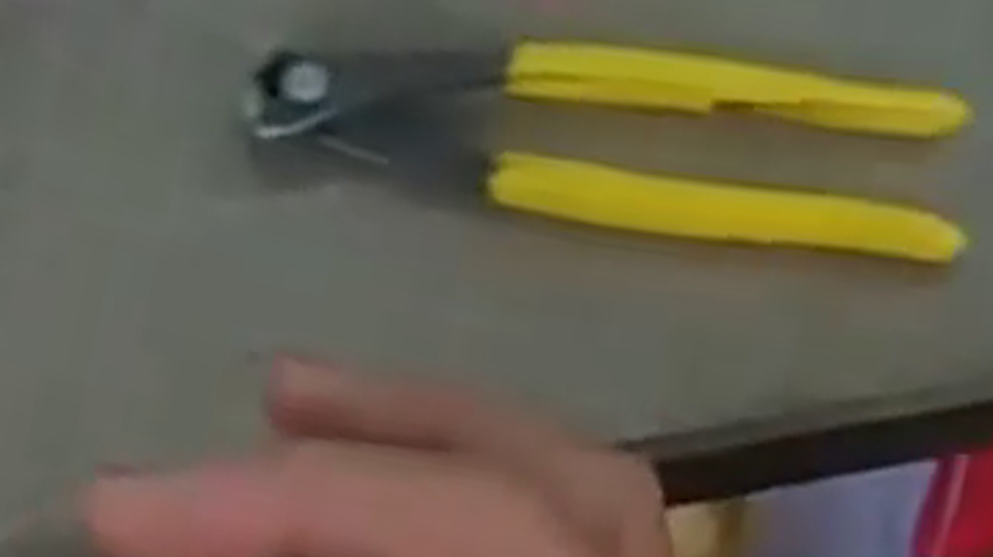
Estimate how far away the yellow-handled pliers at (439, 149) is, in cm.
39.6
